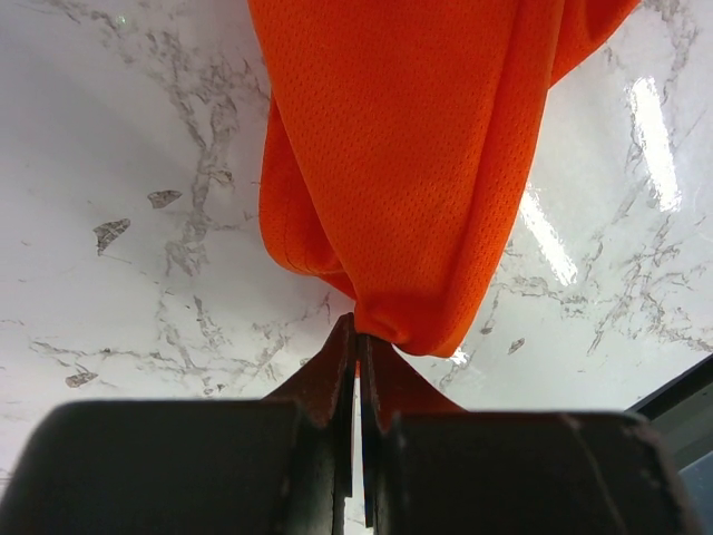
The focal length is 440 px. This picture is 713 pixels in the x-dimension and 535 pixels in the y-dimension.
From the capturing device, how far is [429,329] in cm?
11.6

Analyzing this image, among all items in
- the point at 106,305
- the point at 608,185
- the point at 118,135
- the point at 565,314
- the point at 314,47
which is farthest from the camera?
the point at 565,314

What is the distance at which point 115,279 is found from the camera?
13.9cm

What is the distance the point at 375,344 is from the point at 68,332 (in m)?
0.107

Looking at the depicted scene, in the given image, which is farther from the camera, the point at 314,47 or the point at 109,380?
the point at 109,380

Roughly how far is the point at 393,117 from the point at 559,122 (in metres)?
0.084

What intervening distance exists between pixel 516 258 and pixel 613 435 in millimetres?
160

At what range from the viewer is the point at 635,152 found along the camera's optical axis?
17.0 cm

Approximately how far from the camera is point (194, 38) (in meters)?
0.109

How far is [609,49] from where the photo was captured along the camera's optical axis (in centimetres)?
14.3

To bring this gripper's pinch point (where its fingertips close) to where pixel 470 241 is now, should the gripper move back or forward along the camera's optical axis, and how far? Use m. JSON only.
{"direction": "back", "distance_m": 0.043}

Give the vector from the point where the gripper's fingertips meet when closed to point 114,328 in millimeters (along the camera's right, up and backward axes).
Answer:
(-84, -2, 0)

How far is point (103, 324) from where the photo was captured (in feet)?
0.484

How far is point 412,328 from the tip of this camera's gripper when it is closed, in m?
0.036

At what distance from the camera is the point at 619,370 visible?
0.264 meters

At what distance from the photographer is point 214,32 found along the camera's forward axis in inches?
4.32

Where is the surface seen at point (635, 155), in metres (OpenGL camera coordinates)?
(0.108, 0.045, -0.171)

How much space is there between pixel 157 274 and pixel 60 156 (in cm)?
4.4

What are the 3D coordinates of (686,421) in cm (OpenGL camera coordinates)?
(24.6, -11.6, -32.8)

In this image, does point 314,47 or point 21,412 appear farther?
point 21,412

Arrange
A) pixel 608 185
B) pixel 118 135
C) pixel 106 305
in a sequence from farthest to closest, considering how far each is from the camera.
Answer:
pixel 608 185 → pixel 106 305 → pixel 118 135

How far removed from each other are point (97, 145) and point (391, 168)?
0.080 metres

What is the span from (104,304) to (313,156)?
0.093 metres

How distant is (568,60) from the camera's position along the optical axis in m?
0.113

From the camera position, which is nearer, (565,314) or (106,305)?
(106,305)

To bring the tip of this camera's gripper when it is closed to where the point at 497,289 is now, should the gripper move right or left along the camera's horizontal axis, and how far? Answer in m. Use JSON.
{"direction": "right", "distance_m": 0.061}

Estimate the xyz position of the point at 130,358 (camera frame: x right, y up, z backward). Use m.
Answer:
(-0.085, -0.033, -0.158)
